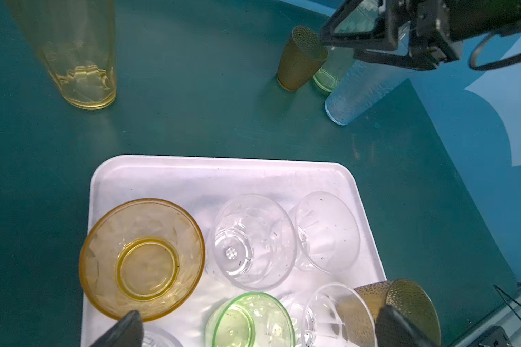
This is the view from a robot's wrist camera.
From the camera's view, which side of the gripper is the brown dimpled tumbler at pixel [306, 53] not on, right or left?
(1) left (2) right
(1) left

Which direction, right or left, do you sweep the brown dimpled tumbler to get it farther from the gripper, as the camera sees it?
(1) left (2) right
(2) right

